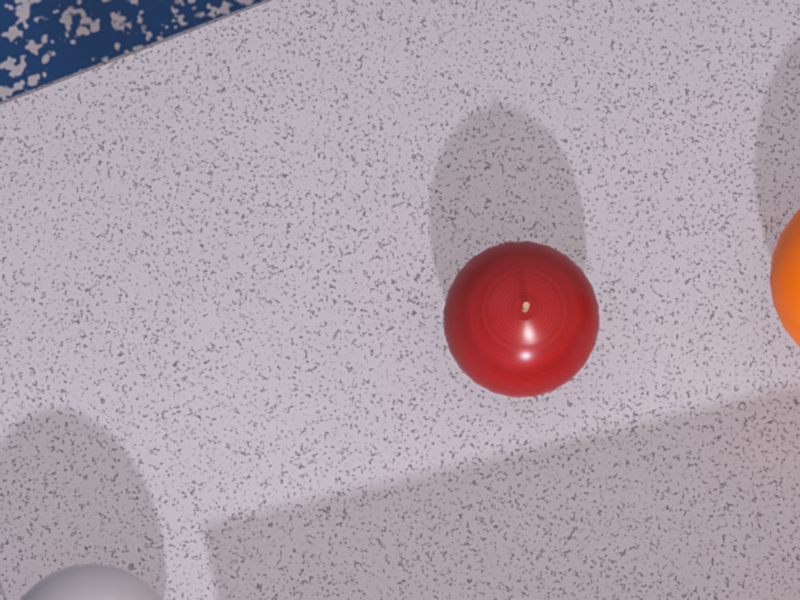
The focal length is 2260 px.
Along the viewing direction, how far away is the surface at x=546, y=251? 876 mm.
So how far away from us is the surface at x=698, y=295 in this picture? 918 mm.
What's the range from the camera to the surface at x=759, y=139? 927 mm.
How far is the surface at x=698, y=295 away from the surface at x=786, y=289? 57 mm.
